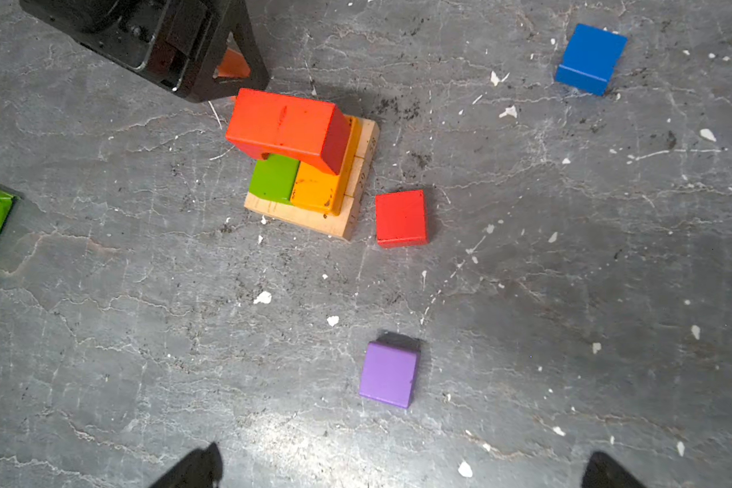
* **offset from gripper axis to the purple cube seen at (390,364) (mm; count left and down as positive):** (3, 66)
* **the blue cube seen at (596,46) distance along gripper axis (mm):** 190
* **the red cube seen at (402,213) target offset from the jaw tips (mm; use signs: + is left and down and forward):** (-4, -1, 157)
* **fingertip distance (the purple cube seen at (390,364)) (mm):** 127
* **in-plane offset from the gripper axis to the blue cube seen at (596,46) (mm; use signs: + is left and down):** (-120, -86)
